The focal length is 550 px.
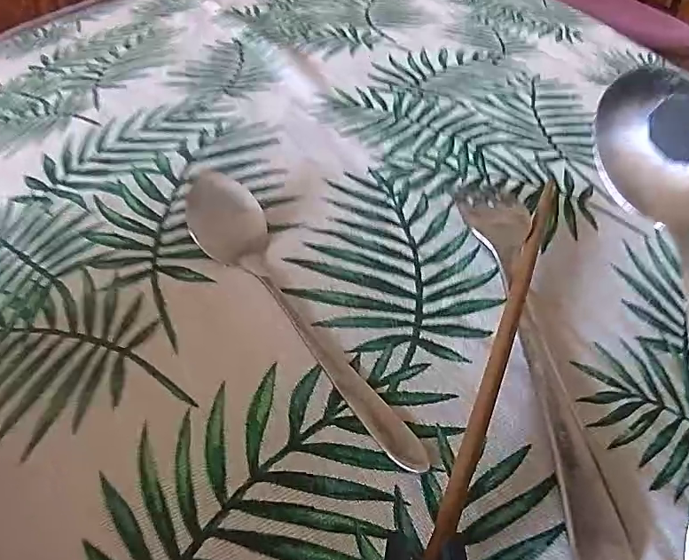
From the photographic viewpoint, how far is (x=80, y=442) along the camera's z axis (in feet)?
0.496

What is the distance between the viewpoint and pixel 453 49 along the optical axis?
1.221 ft

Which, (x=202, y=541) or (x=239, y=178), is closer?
(x=202, y=541)

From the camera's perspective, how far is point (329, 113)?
288mm

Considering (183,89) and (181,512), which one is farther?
(183,89)

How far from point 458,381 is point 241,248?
0.097 metres

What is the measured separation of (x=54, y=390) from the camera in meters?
0.165

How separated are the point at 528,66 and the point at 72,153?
30.2 centimetres

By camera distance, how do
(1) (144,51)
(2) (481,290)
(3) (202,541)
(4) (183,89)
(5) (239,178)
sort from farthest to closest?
(1) (144,51), (4) (183,89), (5) (239,178), (2) (481,290), (3) (202,541)

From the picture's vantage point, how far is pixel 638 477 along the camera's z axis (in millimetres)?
142

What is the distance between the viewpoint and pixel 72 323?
185mm

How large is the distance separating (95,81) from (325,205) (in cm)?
23.3

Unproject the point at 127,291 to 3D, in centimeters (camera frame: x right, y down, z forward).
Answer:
(-8.2, 0.1, 19.6)

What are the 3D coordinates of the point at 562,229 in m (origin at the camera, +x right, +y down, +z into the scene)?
(0.093, -0.025, 0.225)

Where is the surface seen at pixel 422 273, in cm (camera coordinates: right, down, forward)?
(2.9, -0.2, 20.1)

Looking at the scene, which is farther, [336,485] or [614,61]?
[614,61]

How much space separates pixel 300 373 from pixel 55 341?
3.69 inches

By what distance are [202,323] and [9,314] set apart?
0.284ft

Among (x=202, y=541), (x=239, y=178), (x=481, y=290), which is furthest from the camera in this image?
(x=239, y=178)

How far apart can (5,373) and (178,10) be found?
398 millimetres

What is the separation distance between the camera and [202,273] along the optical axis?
0.201 m

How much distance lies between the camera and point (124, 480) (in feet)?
0.468

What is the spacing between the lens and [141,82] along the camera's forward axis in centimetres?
33.0
